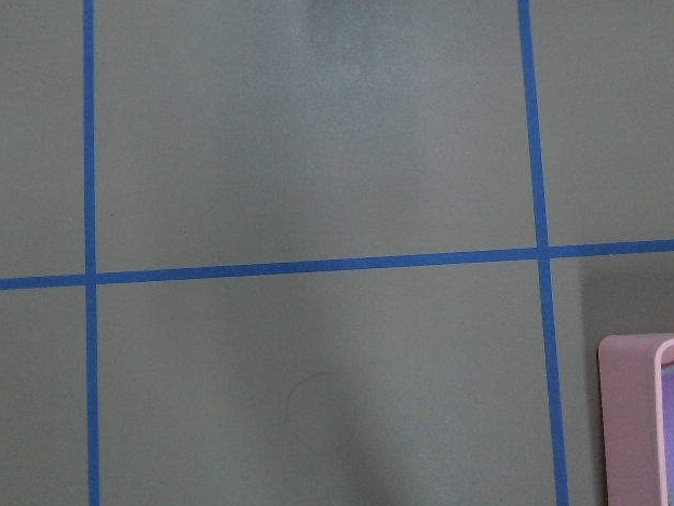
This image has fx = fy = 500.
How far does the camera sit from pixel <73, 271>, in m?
Estimated at 0.451 m.
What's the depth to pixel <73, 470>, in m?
Pixel <73, 470> sits about 0.439 m away.
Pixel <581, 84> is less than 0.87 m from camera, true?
yes
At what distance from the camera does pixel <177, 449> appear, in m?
Close to 0.434 m.
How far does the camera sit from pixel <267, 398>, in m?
The camera is 0.433 m from pixel <267, 398>.
